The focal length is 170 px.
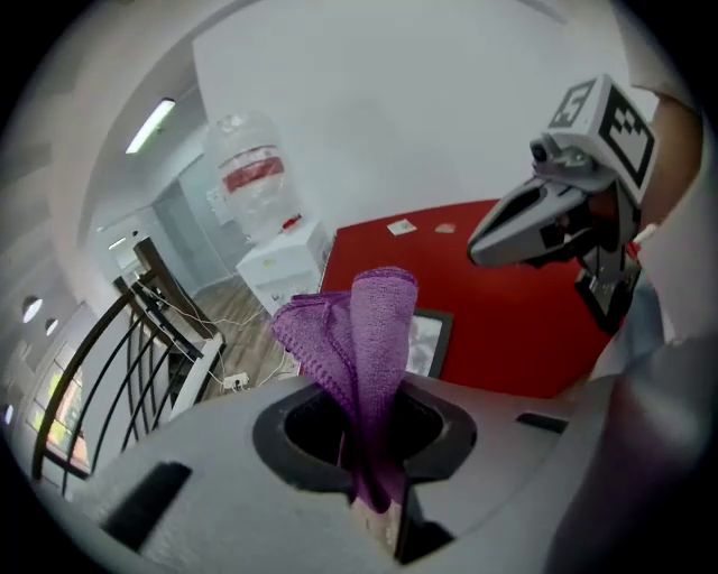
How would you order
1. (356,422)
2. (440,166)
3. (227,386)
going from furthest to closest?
(227,386), (440,166), (356,422)

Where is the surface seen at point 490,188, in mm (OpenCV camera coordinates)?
(660, -493, 660)

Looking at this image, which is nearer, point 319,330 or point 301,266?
point 319,330

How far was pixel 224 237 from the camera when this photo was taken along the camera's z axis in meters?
2.633

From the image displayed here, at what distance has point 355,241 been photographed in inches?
24.11

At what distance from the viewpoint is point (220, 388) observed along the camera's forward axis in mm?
1080

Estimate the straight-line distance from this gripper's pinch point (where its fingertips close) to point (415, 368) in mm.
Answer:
124

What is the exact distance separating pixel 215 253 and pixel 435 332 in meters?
4.026

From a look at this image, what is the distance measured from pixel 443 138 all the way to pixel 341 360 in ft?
3.006

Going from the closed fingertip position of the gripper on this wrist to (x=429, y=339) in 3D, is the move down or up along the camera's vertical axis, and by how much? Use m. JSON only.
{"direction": "down", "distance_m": 0.024}

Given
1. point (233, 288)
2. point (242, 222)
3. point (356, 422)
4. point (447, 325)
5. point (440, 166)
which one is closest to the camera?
point (356, 422)

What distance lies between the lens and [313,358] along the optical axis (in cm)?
8.0

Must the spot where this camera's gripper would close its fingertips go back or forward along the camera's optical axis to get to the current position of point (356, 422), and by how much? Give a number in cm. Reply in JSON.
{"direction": "back", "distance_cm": 3.9}

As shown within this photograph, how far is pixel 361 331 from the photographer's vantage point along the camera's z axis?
0.086 meters

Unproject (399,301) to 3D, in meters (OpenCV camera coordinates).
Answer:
(0.021, 0.008, 0.087)

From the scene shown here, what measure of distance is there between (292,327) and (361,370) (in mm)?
42

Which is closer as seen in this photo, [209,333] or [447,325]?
[447,325]

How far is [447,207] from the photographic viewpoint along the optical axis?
69.7 centimetres

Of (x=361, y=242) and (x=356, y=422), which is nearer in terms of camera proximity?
(x=356, y=422)

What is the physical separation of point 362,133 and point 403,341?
814 mm

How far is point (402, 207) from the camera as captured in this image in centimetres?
73.9

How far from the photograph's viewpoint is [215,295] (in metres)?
2.607

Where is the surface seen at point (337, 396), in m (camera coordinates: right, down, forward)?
(-0.011, 0.054, 0.074)

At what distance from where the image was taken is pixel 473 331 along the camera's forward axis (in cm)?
22.6

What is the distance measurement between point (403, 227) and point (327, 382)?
2.043 ft

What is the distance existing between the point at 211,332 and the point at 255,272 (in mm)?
1543

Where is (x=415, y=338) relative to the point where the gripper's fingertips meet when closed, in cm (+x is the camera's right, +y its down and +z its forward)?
(7.4, 2.4, 12.8)
